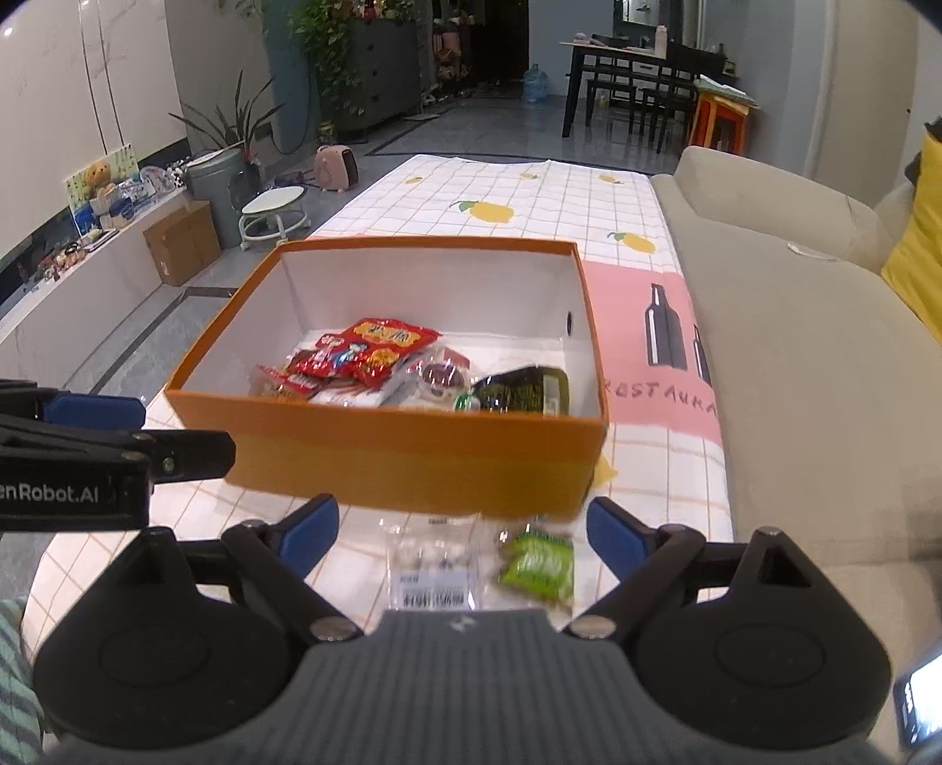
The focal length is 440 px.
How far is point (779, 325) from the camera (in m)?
0.480
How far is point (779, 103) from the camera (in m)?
1.508
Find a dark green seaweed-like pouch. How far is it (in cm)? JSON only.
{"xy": [524, 392], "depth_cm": 37.0}
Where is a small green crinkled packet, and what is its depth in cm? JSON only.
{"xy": [539, 565], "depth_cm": 24.8}
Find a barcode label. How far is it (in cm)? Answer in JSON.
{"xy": [430, 568], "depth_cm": 28.2}
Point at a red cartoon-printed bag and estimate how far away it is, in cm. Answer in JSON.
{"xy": [368, 348], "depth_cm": 38.2}
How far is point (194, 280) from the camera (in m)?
1.438
